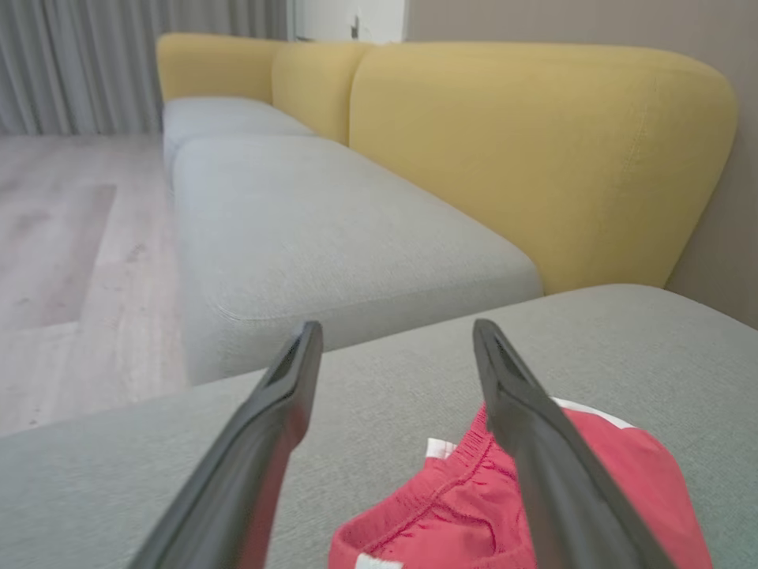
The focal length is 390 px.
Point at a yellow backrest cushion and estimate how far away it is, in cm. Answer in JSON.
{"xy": [564, 139], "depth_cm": 65.3}
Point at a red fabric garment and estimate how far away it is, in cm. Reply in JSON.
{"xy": [448, 522], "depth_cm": 19.7}
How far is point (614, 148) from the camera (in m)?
0.591
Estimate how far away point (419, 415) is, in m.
0.292
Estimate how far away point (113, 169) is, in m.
2.022
